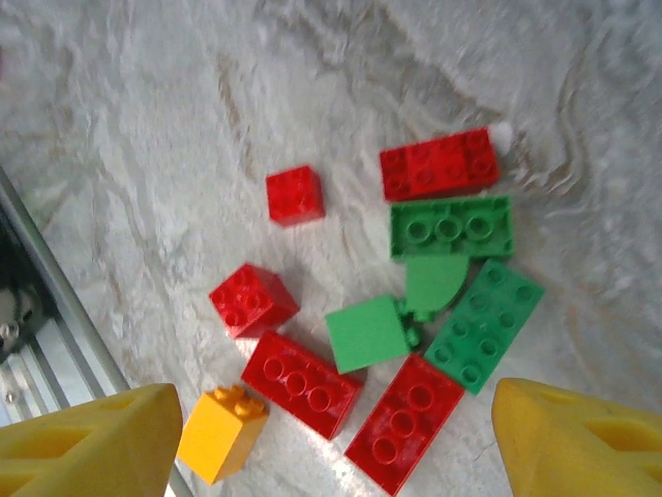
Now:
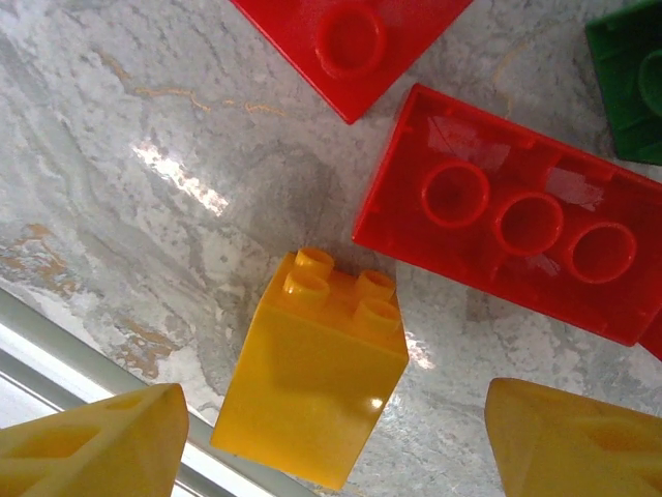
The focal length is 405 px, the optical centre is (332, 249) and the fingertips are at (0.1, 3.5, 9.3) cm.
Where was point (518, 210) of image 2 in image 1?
[296, 378]
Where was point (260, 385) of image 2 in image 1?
[195, 432]
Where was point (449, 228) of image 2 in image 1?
[271, 380]
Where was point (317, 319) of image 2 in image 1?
[220, 404]
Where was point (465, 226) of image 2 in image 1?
[276, 380]
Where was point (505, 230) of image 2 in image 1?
[291, 385]
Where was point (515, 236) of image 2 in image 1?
[293, 387]
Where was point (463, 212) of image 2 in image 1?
[276, 375]
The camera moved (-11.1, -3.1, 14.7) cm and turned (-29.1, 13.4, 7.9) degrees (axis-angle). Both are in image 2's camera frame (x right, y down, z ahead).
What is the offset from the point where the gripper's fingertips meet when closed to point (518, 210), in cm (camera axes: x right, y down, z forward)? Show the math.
Match in image 1: (296, 378)
Lens distortion: small
With the camera's turn undone = (296, 378) rotated by (29.1, -13.4, -7.9) degrees = (202, 178)
Shift in x = 202 - 518 = -316 px
Pixels from centre = 202 - 332 = -130 px
Depth = (focal length × move right - pixels from centre × move ahead) / shift = (405 × (-11.1) - (-130) × 14.7) / (-316) = (-4495.5 - (-1911)) / (-316) = -2584.5 / (-316) = 8.2 cm
Right of the camera = (x - centre x) × depth / focal length = (518 - 332) × 8.2 / 405 = 3.8 cm
Down from the camera = (y - centre y) × depth / focal length = (210 - 249) × 8.2 / 405 = -0.8 cm
Offset = (right, down, depth) - fingertips = (3.8, -0.8, 8.2) - (0.1, 3.5, 9.3) = (3.7, -4.3, -1.1) cm
Is that point where the fingertips would close? no
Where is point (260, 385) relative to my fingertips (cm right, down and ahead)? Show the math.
Match in image 1: (195, 432)
Lens distortion: small
With the camera's turn undone = (195, 432) rotated by (29.1, -13.4, -7.9) degrees = (112, 245)
Shift in x = 112 - 260 = -148 px
Pixels from centre = 112 - 332 = -220 px
Depth = (focal length × move right - pixels from centre × move ahead) / shift = (405 × (-11.1) - (-220) × 14.7) / (-148) = (-4495.5 - (-3234)) / (-148) = -1261.5 / (-148) = 8.5 cm
Right of the camera = (x - centre x) × depth / focal length = (260 - 332) × 8.5 / 405 = -1.5 cm
Down from the camera = (y - centre y) × depth / focal length = (385 - 249) × 8.5 / 405 = 2.9 cm
Offset = (right, down, depth) - fingertips = (-1.5, 2.9, 8.5) - (0.1, 3.5, 9.3) = (-1.6, -0.6, -0.8) cm
Is that point where the fingertips would close? yes
